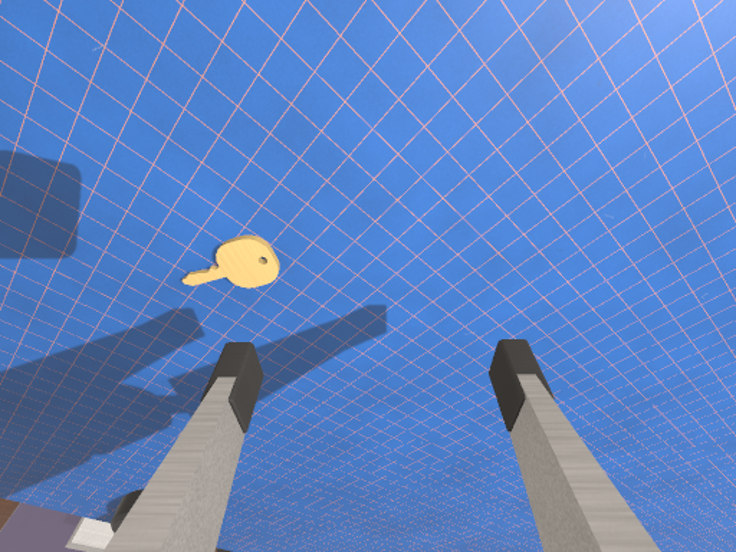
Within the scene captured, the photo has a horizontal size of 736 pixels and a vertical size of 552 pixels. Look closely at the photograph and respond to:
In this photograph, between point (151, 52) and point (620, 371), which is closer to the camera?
point (151, 52)

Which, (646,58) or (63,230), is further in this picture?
(63,230)

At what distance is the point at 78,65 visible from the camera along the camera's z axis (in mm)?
110

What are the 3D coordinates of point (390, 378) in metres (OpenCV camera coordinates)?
(0.014, 0.063, 0.209)

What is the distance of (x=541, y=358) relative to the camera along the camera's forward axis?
0.200 m

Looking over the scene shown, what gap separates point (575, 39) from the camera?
0.108 meters

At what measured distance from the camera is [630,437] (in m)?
0.255

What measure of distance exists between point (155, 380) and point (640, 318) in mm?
277

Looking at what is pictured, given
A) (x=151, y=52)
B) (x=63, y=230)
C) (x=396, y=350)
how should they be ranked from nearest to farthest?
(x=151, y=52)
(x=63, y=230)
(x=396, y=350)

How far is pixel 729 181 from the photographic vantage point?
0.450 ft

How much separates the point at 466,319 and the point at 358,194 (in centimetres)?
9.0

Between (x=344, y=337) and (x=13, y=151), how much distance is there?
15.4 centimetres

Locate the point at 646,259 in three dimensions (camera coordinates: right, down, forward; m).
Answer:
(0.129, -0.008, 0.159)

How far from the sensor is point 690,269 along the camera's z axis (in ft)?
0.535

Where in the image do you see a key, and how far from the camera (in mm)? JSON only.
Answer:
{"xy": [240, 263], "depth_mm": 153}

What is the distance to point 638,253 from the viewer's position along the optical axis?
157 millimetres

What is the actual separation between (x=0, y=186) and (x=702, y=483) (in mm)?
522

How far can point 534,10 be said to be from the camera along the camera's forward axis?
0.341ft
